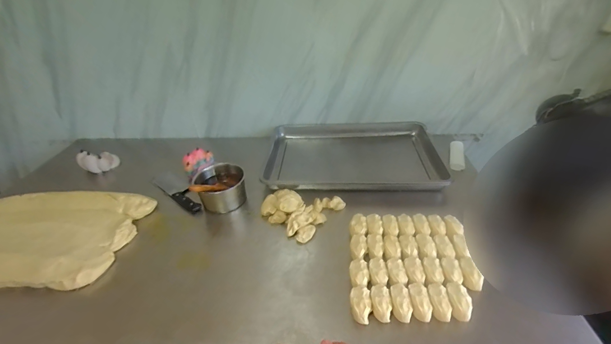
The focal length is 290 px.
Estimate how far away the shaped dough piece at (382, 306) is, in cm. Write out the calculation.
Edges: (378, 284), (384, 323)
Actual size: about 8.4 cm
Apparent size = sqrt((384 - 378)^2 + (323 - 284)^2) = 39 px
Depth = focal length * actual size / apparent size = 290 * 8.4 / 39 = 62.5 cm
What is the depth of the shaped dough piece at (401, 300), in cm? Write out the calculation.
Edges: (396, 283), (405, 323)
Actual size: about 8.5 cm
Apparent size = sqrt((405 - 396)^2 + (323 - 283)^2) = 41 px
Depth = focal length * actual size / apparent size = 290 * 8.5 / 41 = 60.1 cm
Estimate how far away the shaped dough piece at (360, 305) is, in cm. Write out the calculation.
Edges: (359, 285), (363, 325)
Actual size: about 8.5 cm
Apparent size = sqrt((363 - 359)^2 + (325 - 285)^2) = 40 px
Depth = focal length * actual size / apparent size = 290 * 8.5 / 40 = 61.6 cm
